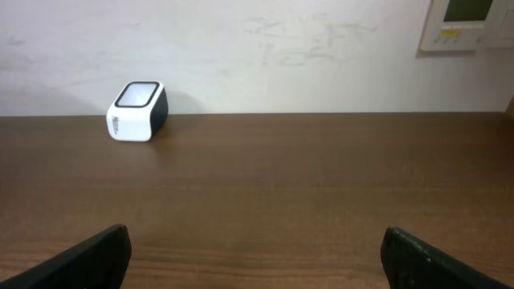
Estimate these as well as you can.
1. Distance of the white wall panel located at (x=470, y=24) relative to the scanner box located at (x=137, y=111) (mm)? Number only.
694
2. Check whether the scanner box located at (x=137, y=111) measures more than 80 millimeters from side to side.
Yes
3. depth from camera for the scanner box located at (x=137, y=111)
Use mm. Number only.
497
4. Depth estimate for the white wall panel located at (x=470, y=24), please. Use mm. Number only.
532
